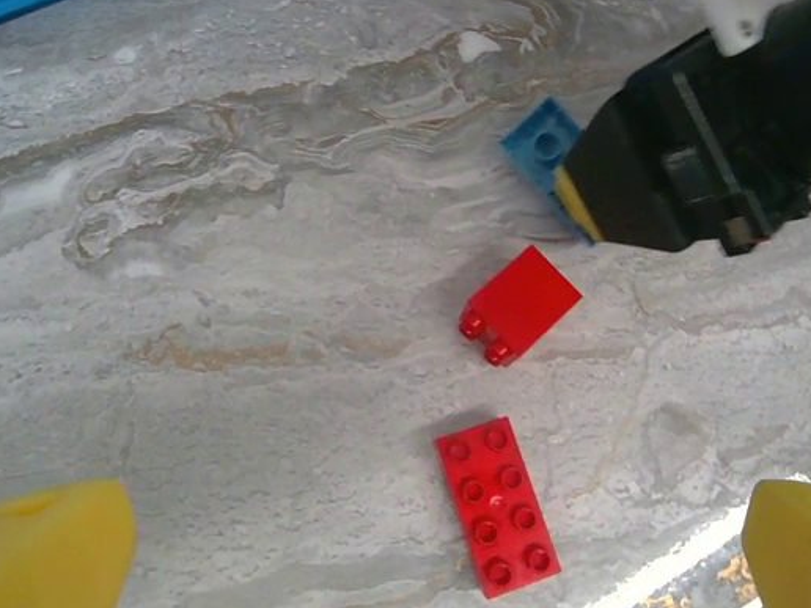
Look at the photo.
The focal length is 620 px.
Prompt: Can I get the width of the red lego @ <506, 533> (mm)?
Response: 31 mm

Prompt: Estimate how far from the lens the red lego @ <506, 533> is. Give it in mm.
Response: 242 mm

Prompt: Looking at this picture, how long is the red lego @ <506, 533> (mm)?
Response: 63 mm

